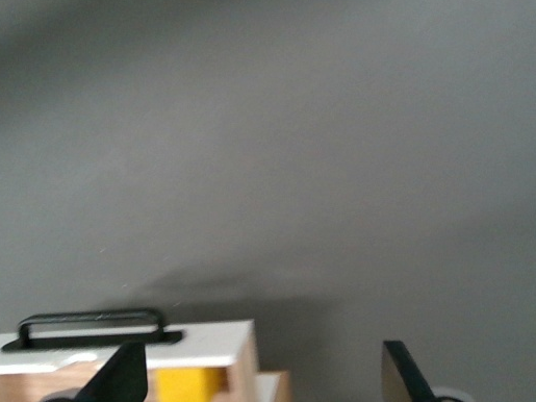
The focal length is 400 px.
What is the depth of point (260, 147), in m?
0.505
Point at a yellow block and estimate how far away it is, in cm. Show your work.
Pixel: (186, 388)
Endpoints: (156, 390), (217, 390)
Span in pixels = 217 - 156 = 61 px
Real span ≈ 5.9 cm
Depth = focal length × real span / span in pixels = 400 × 5.9 / 61 = 38.7 cm
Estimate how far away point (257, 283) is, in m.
0.539
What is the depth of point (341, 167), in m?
0.501
